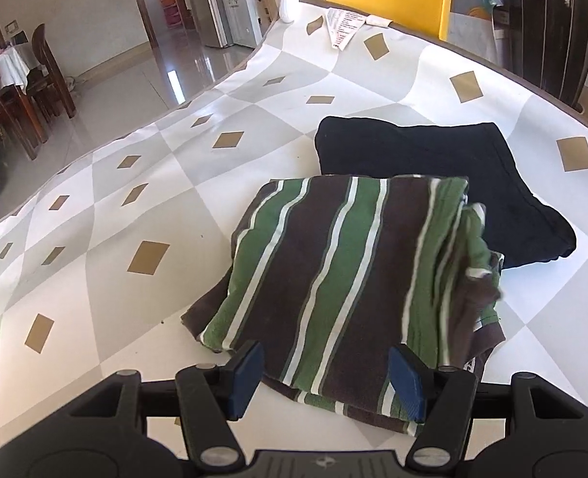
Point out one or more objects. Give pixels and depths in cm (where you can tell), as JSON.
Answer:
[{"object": "folded black garment", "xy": [443, 172]}, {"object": "printed paper", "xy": [344, 26], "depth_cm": 59.9}, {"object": "checked tablecloth", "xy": [128, 201], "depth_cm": 50.4}]

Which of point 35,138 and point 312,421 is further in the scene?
point 35,138

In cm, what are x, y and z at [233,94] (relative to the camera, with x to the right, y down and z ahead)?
(-13.8, -32.2, 75.5)

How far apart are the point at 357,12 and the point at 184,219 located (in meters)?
0.505

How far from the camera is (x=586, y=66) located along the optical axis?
710 millimetres

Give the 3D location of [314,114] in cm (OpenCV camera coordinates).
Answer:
(2.9, -19.6, 54.4)

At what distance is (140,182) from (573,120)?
0.640 metres

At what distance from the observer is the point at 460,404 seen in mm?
70

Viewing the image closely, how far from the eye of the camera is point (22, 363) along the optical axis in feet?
1.014

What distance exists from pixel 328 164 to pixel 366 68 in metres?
0.348

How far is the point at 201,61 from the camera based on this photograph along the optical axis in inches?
96.36

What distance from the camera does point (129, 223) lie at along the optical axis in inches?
17.37

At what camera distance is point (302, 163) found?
1.468 ft

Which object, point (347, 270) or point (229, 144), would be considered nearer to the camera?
point (347, 270)

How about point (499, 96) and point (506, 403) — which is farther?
point (499, 96)

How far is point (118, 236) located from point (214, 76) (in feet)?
6.415

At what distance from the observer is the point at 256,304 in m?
0.259

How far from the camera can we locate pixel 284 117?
21.99 inches
